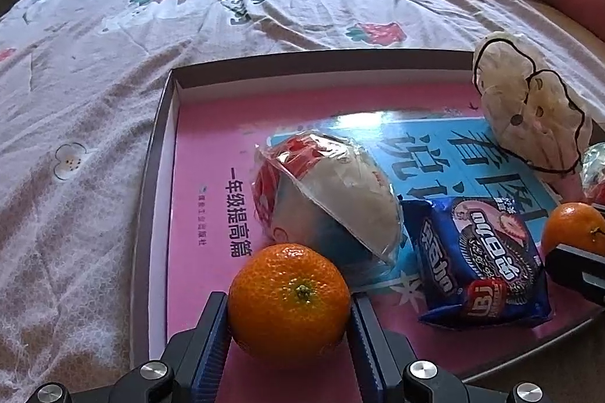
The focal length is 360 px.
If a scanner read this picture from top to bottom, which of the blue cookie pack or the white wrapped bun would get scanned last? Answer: The blue cookie pack
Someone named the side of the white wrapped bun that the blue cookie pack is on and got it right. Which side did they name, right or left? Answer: Right
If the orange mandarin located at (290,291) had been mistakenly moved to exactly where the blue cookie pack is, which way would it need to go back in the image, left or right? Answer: Left
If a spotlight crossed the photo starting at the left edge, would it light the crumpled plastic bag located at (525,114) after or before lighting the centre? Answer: After
